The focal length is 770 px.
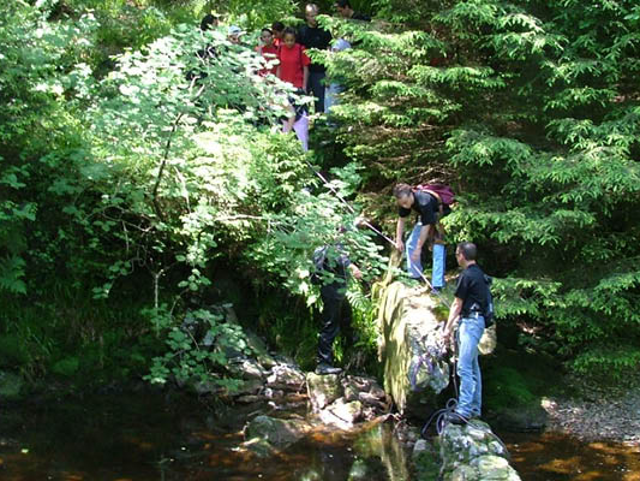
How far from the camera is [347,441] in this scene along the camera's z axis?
794 centimetres

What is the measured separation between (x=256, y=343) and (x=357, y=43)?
4700 mm

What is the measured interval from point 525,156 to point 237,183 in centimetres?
350

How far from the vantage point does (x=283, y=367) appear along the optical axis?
376 inches

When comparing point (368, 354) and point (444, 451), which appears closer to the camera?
point (444, 451)

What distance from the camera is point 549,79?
9121mm

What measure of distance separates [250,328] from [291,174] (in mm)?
2152

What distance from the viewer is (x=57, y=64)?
882 cm

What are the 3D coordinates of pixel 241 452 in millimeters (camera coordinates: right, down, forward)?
(-756, 2054, 7498)

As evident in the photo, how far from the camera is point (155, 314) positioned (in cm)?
825

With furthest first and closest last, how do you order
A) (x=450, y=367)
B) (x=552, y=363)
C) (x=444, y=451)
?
1. (x=552, y=363)
2. (x=450, y=367)
3. (x=444, y=451)

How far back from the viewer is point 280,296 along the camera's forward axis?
10229mm

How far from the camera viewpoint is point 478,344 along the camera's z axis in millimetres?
8216

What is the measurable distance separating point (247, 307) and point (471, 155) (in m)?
3.47

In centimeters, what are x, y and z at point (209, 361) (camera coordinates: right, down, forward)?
(-130, 142, 914)

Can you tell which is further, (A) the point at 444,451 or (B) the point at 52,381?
(B) the point at 52,381

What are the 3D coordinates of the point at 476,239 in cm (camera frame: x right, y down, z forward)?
(200, -1, 985)

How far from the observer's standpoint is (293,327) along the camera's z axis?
396 inches

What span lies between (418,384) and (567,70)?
4133 mm

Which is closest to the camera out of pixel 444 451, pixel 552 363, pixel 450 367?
pixel 444 451

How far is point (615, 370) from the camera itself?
9.22 m

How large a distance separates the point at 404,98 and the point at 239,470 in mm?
5403
